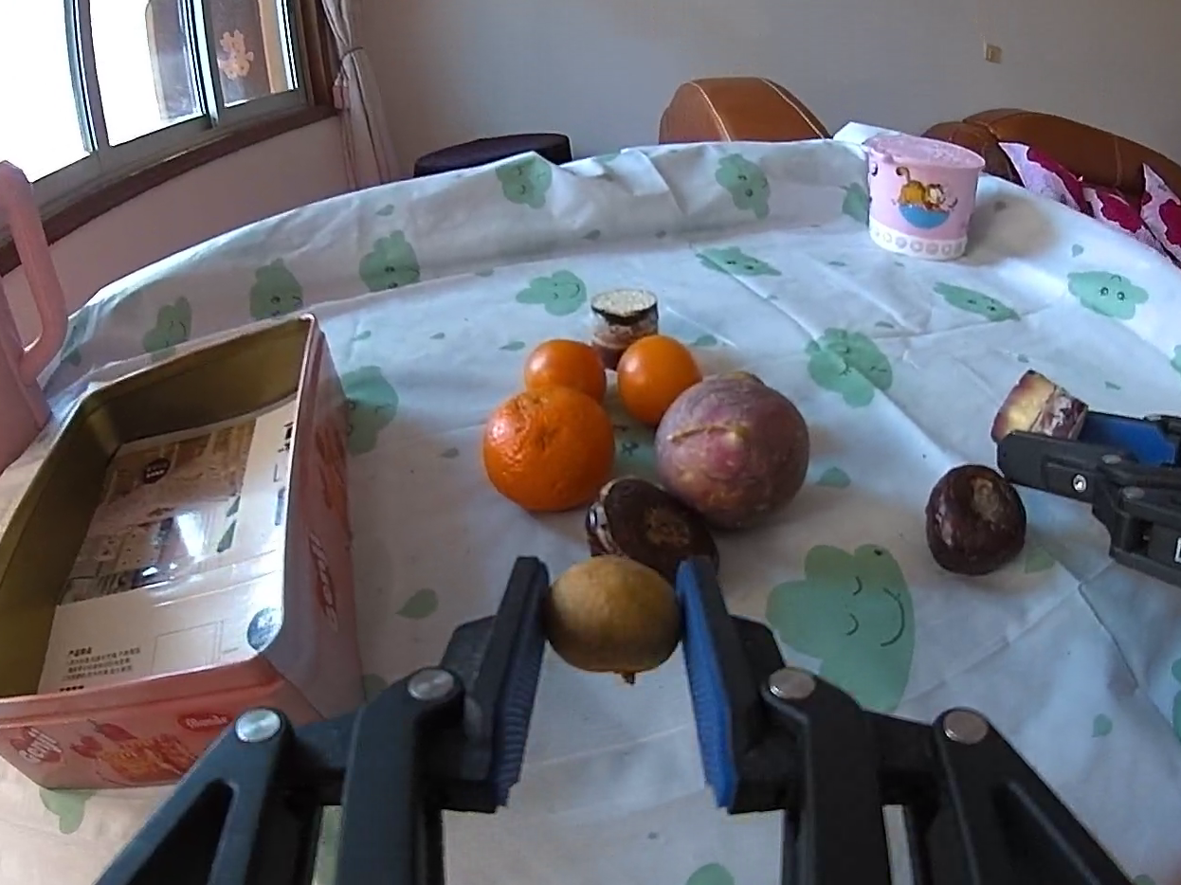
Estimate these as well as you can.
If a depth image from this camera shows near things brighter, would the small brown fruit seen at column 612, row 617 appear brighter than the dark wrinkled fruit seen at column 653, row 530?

Yes.

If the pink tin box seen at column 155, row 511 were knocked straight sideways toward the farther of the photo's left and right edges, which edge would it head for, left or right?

Right.

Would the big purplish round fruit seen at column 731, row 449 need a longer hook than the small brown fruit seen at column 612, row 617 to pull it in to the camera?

Yes.

